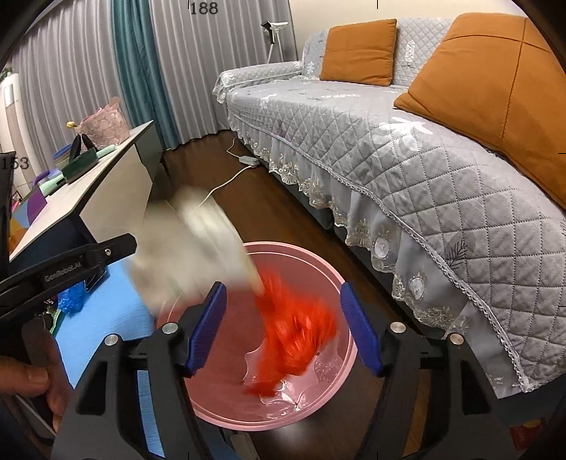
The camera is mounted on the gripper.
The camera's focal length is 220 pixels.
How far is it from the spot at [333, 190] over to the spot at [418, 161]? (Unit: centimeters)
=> 25.5 cm.
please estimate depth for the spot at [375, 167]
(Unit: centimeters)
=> 32.0 cm.
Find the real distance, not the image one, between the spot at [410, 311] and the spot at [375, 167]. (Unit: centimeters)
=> 30.0 cm.
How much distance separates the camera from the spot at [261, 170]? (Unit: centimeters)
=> 110.7 cm.
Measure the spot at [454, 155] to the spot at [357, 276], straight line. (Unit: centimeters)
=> 42.8 cm.
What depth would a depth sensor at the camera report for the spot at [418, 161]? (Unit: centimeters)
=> 23.7 cm.
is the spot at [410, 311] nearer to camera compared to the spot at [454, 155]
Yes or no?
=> No.
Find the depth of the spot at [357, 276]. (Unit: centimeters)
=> 56.1 cm.
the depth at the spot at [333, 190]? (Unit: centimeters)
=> 48.3 cm.
